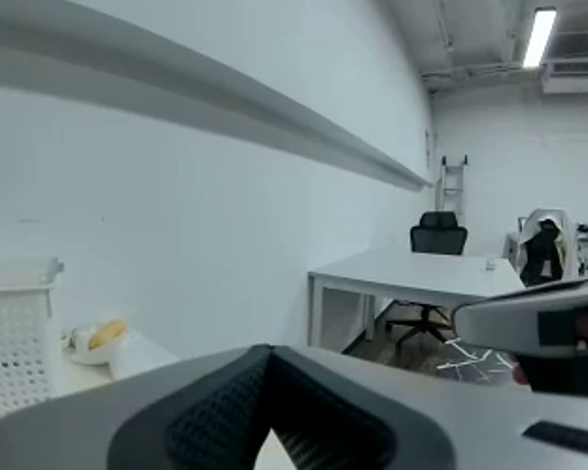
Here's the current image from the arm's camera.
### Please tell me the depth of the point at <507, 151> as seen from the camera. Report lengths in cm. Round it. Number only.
375

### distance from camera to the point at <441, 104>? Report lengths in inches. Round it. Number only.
167

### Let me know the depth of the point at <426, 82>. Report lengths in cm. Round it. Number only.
383

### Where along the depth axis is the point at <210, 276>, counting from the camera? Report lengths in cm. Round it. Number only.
92

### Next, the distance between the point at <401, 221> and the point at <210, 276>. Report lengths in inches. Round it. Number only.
106

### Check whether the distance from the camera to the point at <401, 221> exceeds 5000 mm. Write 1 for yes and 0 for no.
0

